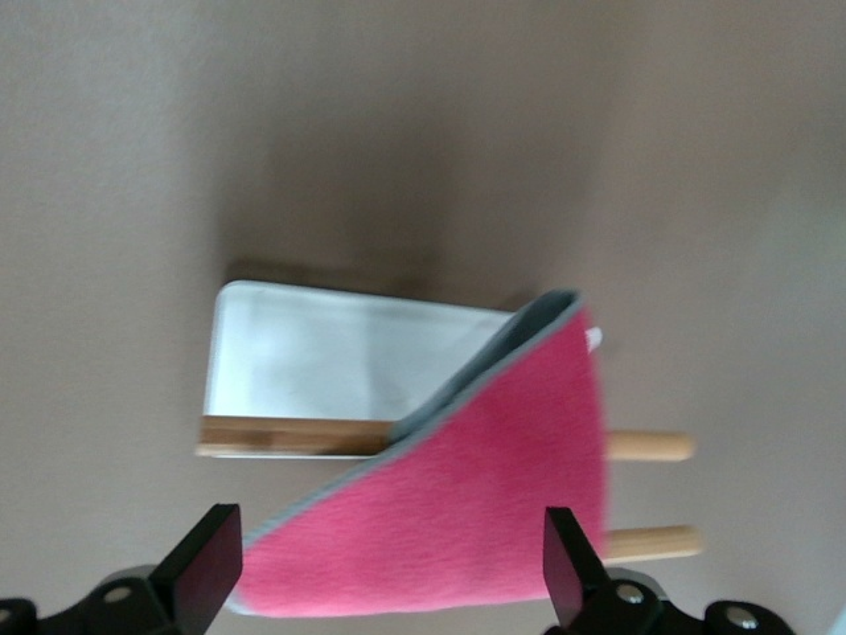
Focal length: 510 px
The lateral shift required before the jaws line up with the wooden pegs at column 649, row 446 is 12.3cm right.
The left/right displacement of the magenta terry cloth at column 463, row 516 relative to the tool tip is 2.4cm right.
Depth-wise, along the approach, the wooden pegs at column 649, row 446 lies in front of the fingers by 9.4cm.
